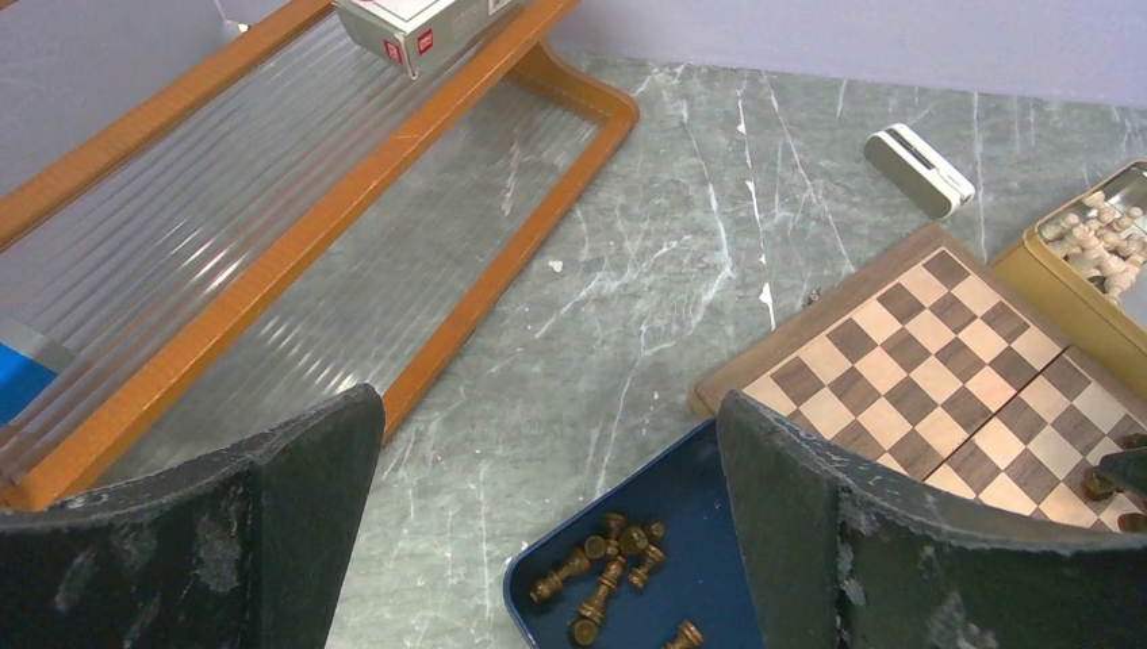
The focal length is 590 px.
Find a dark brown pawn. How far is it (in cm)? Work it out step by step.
Pixel: (575, 567)
Endpoints: (534, 601), (585, 555)
Size in pixels = sqrt((585 - 534)^2 + (601 - 555)^2) = 69 px
True size ≈ 4.1 cm
Distance = focal length * true size / size in pixels = 590 * 4.1 / 69 = 35.1 cm
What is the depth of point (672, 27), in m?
0.59
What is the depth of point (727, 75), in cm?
61.5
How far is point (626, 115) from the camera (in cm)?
53.7
